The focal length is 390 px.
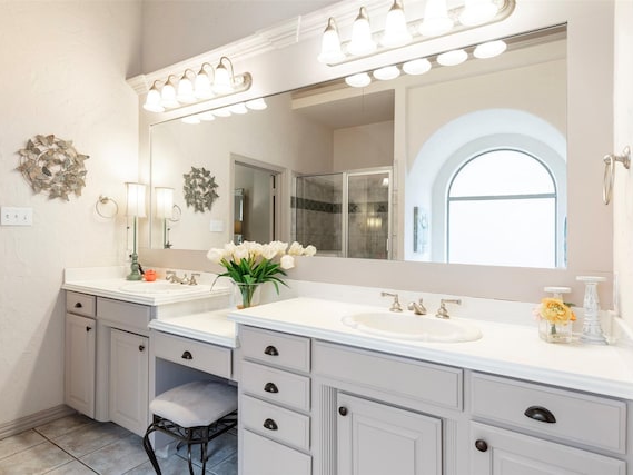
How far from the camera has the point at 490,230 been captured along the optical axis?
155 cm

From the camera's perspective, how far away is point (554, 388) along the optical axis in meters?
0.98

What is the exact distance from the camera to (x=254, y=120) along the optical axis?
2.27m

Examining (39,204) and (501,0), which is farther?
(39,204)

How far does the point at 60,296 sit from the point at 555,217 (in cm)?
273

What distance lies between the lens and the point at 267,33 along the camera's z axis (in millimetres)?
2093

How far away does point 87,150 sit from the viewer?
8.31 feet

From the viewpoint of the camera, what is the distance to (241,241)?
2312mm

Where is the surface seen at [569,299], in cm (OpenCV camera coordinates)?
(90, 22, 137)

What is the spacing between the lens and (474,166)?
159cm

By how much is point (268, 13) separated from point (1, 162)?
171 centimetres

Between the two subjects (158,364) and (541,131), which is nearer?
(541,131)

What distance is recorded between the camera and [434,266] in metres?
1.65

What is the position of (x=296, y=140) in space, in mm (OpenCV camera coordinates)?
(-109, -524, 2094)

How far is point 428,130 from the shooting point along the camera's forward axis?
1.70 meters

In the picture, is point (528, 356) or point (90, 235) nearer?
point (528, 356)

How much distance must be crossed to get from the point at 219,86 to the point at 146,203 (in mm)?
1030

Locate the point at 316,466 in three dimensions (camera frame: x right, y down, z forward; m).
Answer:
(0.00, 0.82, 1.38)

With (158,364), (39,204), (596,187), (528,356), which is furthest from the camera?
(39,204)

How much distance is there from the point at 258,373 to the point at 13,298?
1691 millimetres

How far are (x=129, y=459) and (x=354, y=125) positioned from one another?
6.61ft

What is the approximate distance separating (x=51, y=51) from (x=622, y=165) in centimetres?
295

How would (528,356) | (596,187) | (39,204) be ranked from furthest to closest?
(39,204) → (596,187) → (528,356)
